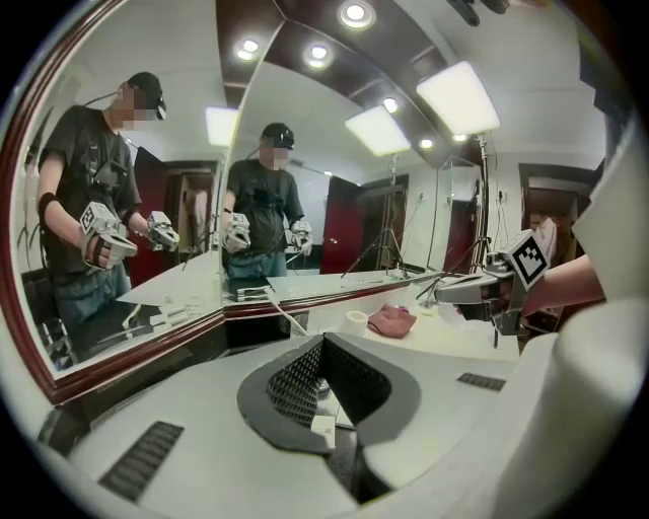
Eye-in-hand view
For this photo, is point (x=285, y=214) or point (x=405, y=281) closer to the camera?
Answer:
point (x=405, y=281)
For this image, determine the depth of point (x=333, y=258). Measure in millimeters. Leave out the unit.
Answer:
2055
how far away is point (x=394, y=132) from the camera in this shot
Measure in millimeters. Leave out the unit.
Answer:
764
Measure the straight-line distance from point (x=405, y=292) to point (x=333, y=258). Measure in millimeters. Leave out the unit.
Answer:
1364
Is point (x=261, y=183) at a shallower depth than point (x=405, y=292)? Yes or no?
Answer:
no
